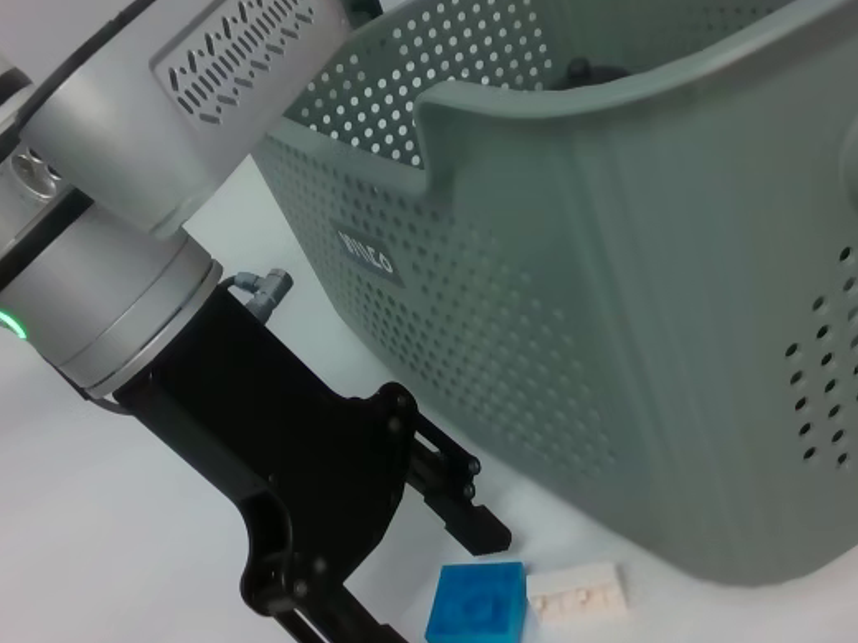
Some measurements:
In a 1x2 grid whose cells are indexed by decreasing x, which cell contains the small white block at (586, 592), column 1 or column 0?
Answer: Column 0
If you index the photo as a matrix with rows counted from the top, does the small white block at (586, 592) sit in a later row than the small label at (362, 248)?
Answer: Yes
If the small white block at (586, 592) is tapped gently on its right side as the camera sees it, so it shifts a bit, are the small label at (362, 248) and the small white block at (586, 592) closer together or further apart afterwards?
Answer: Closer together
If you spun the picture half a turn, which of the small label at (362, 248) or the small white block at (586, 592) would sit lower in the frame?
Answer: The small label
